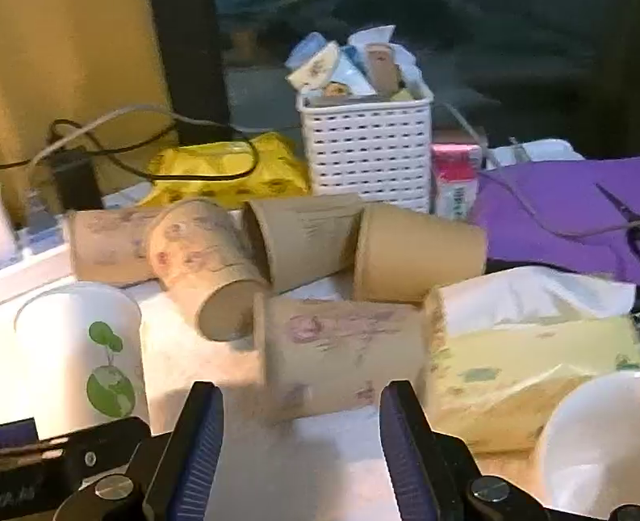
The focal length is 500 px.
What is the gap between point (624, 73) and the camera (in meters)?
0.745

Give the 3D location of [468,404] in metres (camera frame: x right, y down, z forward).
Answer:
(0.069, 0.066, 0.217)

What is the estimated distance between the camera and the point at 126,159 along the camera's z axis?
1.380ft

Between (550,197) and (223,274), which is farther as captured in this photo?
(550,197)

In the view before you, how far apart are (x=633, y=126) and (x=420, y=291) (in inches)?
30.66

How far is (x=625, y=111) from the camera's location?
0.783 m

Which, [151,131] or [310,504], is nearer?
[310,504]

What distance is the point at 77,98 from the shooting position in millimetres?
371

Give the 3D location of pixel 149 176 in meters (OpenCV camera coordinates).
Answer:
(-0.149, -0.074, 0.416)

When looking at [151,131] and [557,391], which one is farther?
[151,131]

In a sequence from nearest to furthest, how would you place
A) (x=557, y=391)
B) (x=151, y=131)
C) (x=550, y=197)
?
(x=557, y=391), (x=550, y=197), (x=151, y=131)

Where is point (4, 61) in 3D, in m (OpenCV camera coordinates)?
(-0.260, -0.166, 0.328)

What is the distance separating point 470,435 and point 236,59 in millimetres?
421

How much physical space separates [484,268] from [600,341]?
0.315ft

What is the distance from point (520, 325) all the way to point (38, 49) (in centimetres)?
40.1

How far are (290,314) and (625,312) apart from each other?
7.07 inches

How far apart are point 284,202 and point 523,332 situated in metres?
0.180

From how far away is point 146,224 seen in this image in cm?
35.5

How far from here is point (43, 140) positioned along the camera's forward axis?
38.2 cm

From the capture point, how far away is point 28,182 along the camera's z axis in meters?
0.388

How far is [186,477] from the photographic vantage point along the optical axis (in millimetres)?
84

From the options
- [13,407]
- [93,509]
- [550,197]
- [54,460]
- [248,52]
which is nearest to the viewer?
[93,509]

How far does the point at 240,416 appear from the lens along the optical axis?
273 mm
